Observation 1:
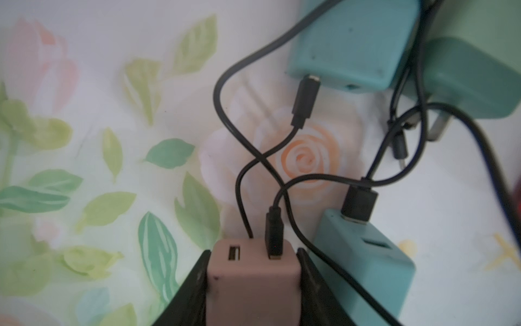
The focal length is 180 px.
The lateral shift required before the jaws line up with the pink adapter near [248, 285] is 3mm left.
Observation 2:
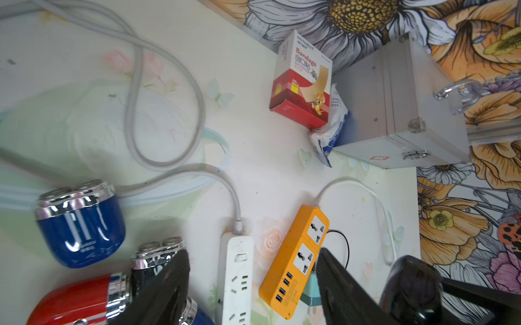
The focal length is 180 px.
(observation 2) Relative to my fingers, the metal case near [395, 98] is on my right.
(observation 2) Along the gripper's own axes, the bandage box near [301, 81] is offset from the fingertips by 82mm right, 55mm up and 279mm forward.
